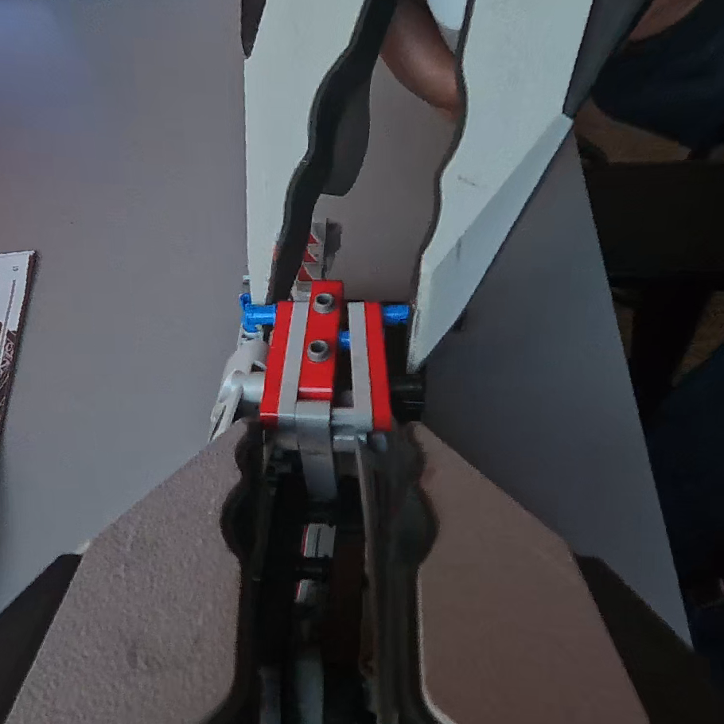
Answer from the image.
The range from the camera to the grey table @ <66, 120> is 14.5in.
Looking through the camera, the lego model @ <327, 360> is about 6.1in away.
In the real scene, the lego model @ <327, 360> and the surface at <64, 718> are separated by 4.1in, point to point.
The segment joining the grey table @ <66, 120> and the surface at <457, 393> has a length of 10.4in.
In this image, the surface at <17, 391> is behind the surface at <64, 718> by roughly 7.9in.
Between the surface at <457, 393> and the surface at <421, 515>, the object deeper in the scene is the surface at <457, 393>.
In camera coordinates, the surface at <83, 249> has a depth of 12.2in.
The surface at <422, 635> sits 3.0in from the camera.
